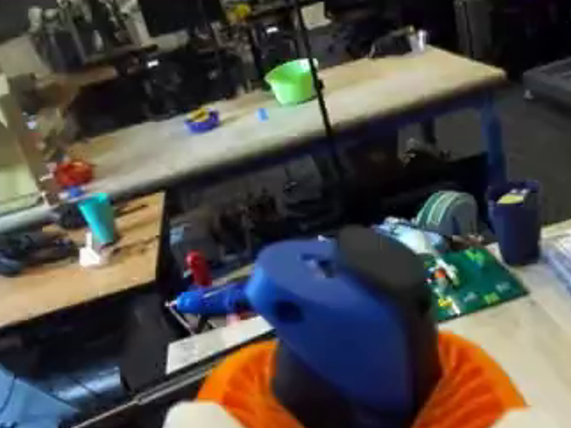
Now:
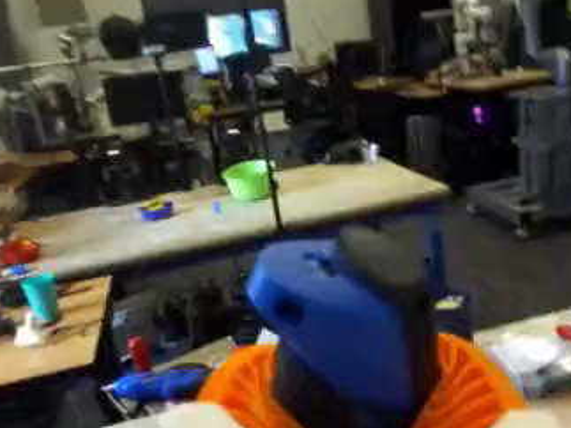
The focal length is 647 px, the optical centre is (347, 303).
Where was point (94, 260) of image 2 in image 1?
[147, 177]
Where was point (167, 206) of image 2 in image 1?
[212, 116]
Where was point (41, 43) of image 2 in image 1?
out of view
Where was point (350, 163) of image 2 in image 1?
[398, 55]
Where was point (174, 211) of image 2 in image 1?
[220, 121]
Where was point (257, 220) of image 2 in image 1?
[304, 124]
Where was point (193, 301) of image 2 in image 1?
[248, 213]
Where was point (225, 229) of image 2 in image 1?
[273, 136]
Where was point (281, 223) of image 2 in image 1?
[330, 126]
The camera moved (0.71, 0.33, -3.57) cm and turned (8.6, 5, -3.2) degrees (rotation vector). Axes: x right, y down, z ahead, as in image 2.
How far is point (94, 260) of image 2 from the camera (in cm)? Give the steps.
Same point in image 1: (147, 177)
Lens distortion: small
With the camera's turn undone = (147, 177) rotated by (-8.6, -5, 3.2) degrees = (93, 261)
Shift in x = 93 - 94 = -1 px, too small to triangulate
Depth by eye ≈ 200.0 cm
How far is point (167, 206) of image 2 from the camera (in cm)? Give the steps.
Same point in image 1: (212, 116)
Lens distortion: small
With the camera's turn undone = (212, 116) rotated by (-8.6, -5, 3.2) degrees = (165, 206)
Shift in x = 165 - 167 = -2 px, too small to triangulate
Depth by eye ≈ 245.6 cm
